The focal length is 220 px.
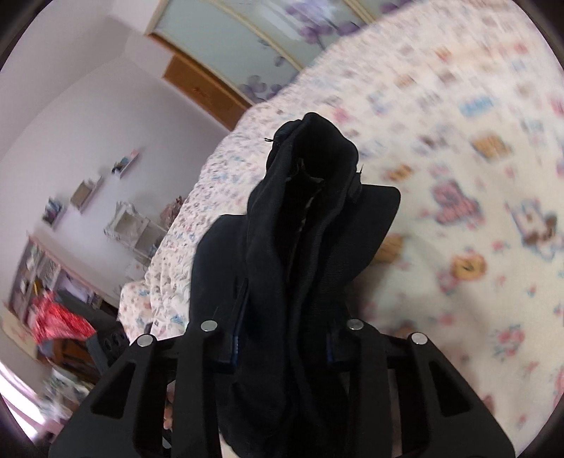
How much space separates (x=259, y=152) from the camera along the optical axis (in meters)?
0.594

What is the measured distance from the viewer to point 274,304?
0.095 meters

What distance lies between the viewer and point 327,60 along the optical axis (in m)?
0.778

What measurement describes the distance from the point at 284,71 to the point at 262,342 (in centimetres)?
236.5

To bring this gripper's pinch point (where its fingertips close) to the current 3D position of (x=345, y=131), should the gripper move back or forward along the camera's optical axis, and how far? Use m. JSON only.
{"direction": "forward", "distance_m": 0.142}

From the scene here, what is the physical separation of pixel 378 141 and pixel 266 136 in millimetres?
534

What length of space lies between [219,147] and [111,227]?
1.508 meters

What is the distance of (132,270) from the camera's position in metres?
1.819

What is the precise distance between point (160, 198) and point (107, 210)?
695 mm

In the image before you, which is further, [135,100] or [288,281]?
[135,100]

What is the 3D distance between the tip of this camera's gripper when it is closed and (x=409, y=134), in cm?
18.8

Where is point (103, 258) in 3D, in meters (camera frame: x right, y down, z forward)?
(-1.866, 0.299, 1.703)

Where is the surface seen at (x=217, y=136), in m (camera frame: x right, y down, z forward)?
(-1.038, -1.497, 3.184)

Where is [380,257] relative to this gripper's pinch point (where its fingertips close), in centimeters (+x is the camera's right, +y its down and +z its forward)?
(6.7, -1.7, 1.1)

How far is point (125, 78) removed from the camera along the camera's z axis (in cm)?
205.1

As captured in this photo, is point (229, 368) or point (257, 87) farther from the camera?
point (257, 87)

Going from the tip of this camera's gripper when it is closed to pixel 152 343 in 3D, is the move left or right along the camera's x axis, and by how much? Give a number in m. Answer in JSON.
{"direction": "left", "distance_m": 0.050}

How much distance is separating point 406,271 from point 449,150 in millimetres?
110

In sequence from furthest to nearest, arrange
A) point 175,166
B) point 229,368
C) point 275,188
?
point 175,166, point 275,188, point 229,368

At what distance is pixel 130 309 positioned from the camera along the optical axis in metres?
0.540

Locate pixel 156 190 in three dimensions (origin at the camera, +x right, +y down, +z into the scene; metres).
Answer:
(-1.526, -0.468, 2.311)

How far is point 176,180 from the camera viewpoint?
8.313 feet

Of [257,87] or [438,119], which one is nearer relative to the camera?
[438,119]

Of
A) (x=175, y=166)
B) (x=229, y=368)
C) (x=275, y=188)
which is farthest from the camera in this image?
(x=175, y=166)

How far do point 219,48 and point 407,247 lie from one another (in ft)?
8.399

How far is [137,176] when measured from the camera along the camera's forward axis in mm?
2159

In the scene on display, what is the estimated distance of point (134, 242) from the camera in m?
1.801
